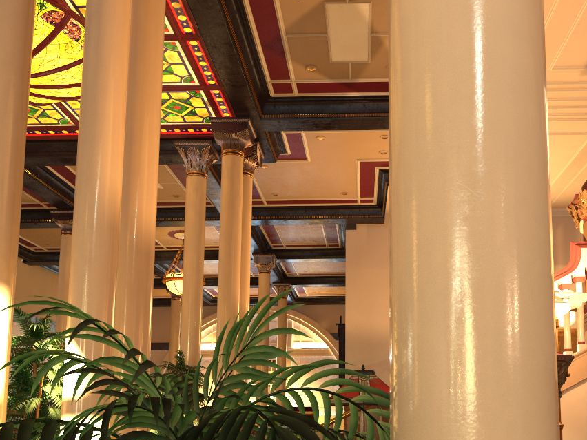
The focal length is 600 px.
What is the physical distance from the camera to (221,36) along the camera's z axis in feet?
27.6

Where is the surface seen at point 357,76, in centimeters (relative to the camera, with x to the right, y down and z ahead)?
(96, -214, 970)

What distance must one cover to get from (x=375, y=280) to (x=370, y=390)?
47.1 feet

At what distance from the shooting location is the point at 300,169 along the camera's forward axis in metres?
13.1

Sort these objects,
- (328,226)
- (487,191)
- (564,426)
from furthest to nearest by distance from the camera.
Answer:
(328,226) → (564,426) → (487,191)

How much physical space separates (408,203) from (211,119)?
9.43 metres

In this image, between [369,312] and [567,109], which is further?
[369,312]

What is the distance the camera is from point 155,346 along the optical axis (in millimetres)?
26977

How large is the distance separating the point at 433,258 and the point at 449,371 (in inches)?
8.8

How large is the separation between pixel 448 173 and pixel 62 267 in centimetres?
1467

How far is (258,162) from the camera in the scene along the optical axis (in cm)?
1128

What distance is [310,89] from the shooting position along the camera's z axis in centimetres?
1011

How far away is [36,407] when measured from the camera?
539 centimetres

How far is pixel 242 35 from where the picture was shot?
28.7 feet

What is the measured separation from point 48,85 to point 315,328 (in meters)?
18.5

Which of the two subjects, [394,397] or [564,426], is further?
[564,426]

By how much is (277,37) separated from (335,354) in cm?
1882

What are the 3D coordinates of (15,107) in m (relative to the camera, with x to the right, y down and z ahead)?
(-2.26, -0.87, 5.48)

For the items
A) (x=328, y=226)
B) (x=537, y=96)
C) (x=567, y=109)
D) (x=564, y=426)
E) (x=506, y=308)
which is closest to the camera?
(x=506, y=308)

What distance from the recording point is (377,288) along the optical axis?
50.5ft

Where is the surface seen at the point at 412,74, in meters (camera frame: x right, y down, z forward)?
(0.25, -0.30, 1.32)

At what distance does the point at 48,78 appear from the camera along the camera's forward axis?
9.18 meters
